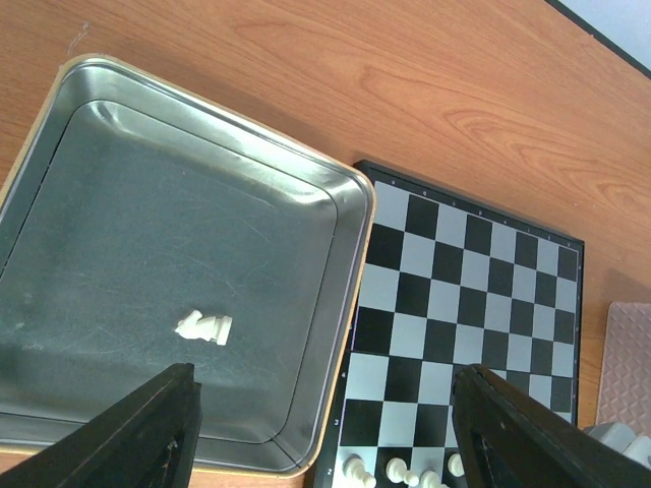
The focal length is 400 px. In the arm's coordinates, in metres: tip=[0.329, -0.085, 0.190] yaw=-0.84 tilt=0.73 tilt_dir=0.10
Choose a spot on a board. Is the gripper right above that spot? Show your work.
Board: at (469, 284)
Spot straight below the gripper: (200, 336)
Gap right in the picture ≈ 0.218 m
Gap up in the picture ≈ 0.034 m
Picture right, in the arm's axes = (cos(yaw), sin(yaw)) = (cos(-0.84), sin(-0.84)) = (0.667, -0.745)
Picture up, in the arm's axes = (-sin(yaw), cos(yaw)) = (0.745, 0.667)
Move = gap right × picture right + gap up × picture up = 0.218 × (0.667, -0.745) + 0.034 × (0.745, 0.667) = (0.171, -0.140) m
Goal = tip + move = (0.329, -0.085) + (0.171, -0.140) = (0.500, -0.225) m
Length of the move = √(0.171² + (-0.140)²) = 0.221 m
Lined up (within 0.02 m)? 0.221 ≥ 0.02, so no
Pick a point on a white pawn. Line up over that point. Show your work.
White pawn: at (399, 473)
Spot straight below the gripper: (200, 336)
Gap right in the picture ≈ 0.136 m
Gap up in the picture ≈ -0.100 m
Picture right, in the arm's axes = (cos(yaw), sin(yaw)) = (cos(-0.84), sin(-0.84)) = (0.667, -0.745)
Picture up, in the arm's axes = (-sin(yaw), cos(yaw)) = (0.745, 0.667)
Move = gap right × picture right + gap up × picture up = 0.136 × (0.667, -0.745) + (-0.100) × (0.745, 0.667) = (0.016, -0.168) m
Goal = tip + move = (0.329, -0.085) + (0.016, -0.168) = (0.345, -0.253) m
Length of the move = √(0.016² + (-0.168)²) = 0.169 m
Lined up to begin with (within 0.02 m)? 0.169 ≥ 0.02, so no
